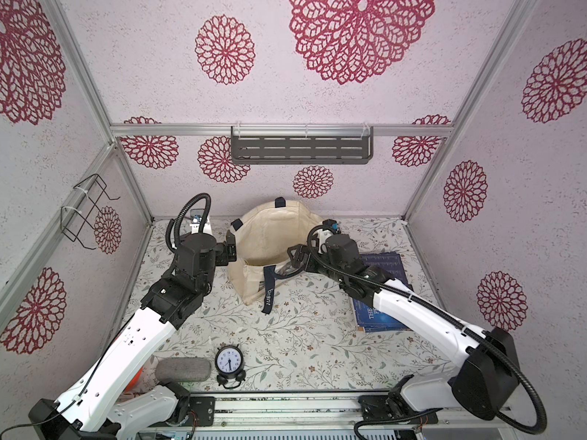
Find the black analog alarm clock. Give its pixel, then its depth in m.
(229, 359), 0.817 m
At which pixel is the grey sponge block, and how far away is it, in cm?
(187, 370), 79.2 cm
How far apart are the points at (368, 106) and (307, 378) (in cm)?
89.0
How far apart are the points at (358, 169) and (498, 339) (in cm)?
81.1
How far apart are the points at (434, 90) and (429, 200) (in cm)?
43.6
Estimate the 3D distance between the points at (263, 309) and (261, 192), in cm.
51.1
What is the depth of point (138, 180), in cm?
111.7
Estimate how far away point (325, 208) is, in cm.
126.6
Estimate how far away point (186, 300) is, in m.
0.485
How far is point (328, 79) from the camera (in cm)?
84.1
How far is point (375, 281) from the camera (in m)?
0.564
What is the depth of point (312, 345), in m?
0.876
